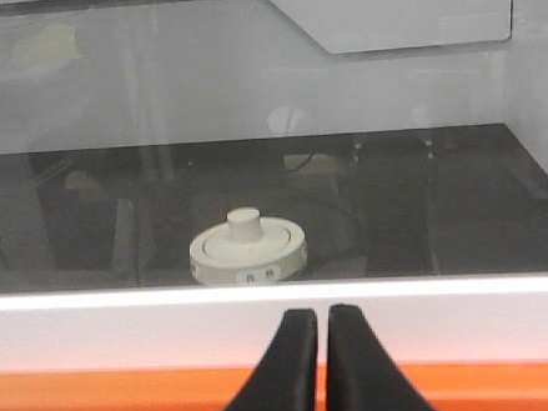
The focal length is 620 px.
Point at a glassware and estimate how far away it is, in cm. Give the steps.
Position in the image: (246, 249)
Opposite edges: (190, 246), (306, 246)
Span in the image = 306 − 190 = 116 px
Physical span ≈ 8.2 cm
Depth = focal length × physical span / span in the image = 620 × 8.2 / 116 = 43.8 cm
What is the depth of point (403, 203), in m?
0.70
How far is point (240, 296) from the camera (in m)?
0.28
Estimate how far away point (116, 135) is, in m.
1.04
